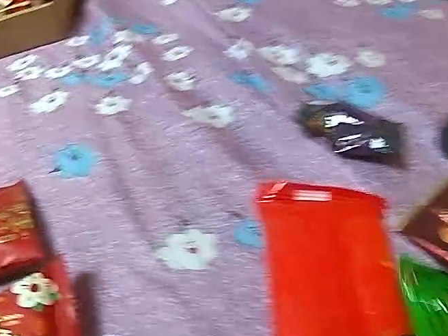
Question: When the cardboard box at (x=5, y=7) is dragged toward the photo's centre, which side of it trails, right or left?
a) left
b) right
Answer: a)

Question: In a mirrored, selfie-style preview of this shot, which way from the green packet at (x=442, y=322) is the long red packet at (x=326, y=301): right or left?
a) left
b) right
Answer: b)

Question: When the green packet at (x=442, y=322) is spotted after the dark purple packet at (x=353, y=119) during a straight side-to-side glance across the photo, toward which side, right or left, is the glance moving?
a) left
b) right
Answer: b)

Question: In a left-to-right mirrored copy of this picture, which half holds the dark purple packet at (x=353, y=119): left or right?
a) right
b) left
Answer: b)

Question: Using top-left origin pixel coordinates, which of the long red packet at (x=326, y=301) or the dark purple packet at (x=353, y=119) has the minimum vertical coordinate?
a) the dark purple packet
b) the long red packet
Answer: a)

